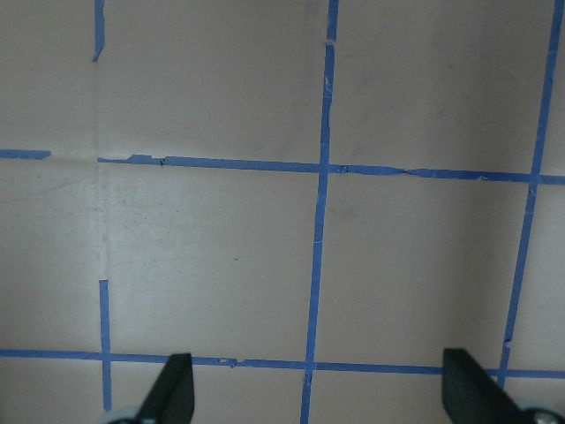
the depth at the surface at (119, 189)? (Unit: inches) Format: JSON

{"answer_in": 18.0}

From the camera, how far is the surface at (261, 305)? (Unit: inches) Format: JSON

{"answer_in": 19.2}

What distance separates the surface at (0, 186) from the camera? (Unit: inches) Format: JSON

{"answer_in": 17.9}

